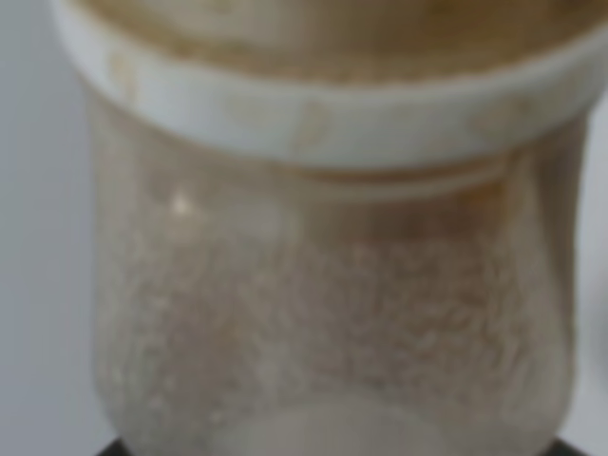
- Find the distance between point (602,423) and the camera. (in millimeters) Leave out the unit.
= 274
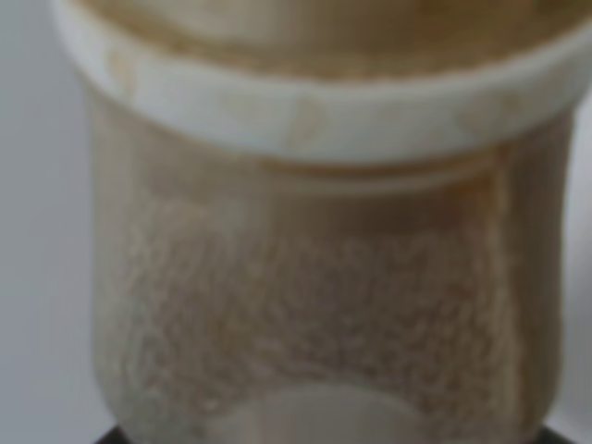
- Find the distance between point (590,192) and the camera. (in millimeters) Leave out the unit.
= 215
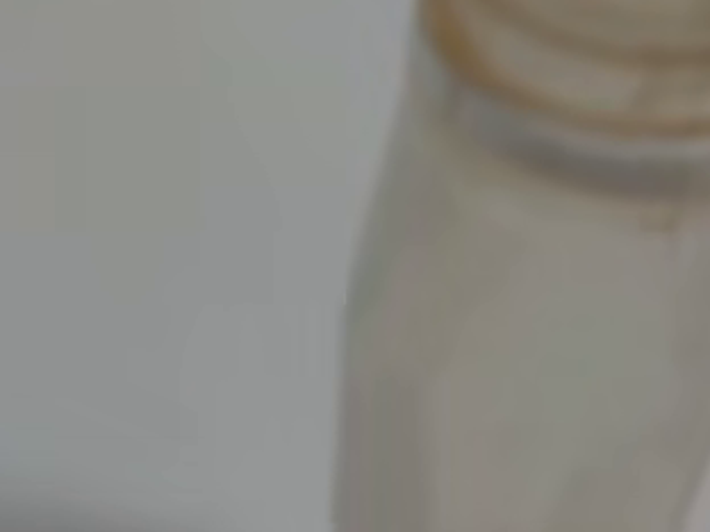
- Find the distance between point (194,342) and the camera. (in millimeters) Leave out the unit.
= 289
